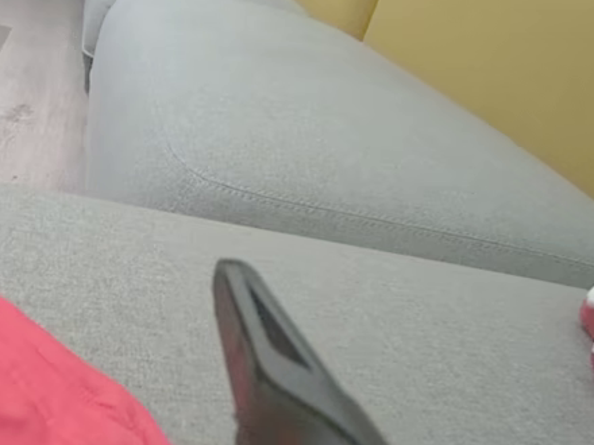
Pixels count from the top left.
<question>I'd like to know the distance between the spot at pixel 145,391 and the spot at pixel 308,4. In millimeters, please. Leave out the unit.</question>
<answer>1859</answer>
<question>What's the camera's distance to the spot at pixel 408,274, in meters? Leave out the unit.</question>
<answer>0.437</answer>
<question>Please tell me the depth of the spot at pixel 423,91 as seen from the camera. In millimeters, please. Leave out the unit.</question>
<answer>1138</answer>
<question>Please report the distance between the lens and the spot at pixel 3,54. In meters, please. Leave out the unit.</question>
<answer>1.774</answer>
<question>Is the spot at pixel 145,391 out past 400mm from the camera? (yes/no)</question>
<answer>No</answer>
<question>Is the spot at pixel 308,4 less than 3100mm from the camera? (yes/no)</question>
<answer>Yes</answer>
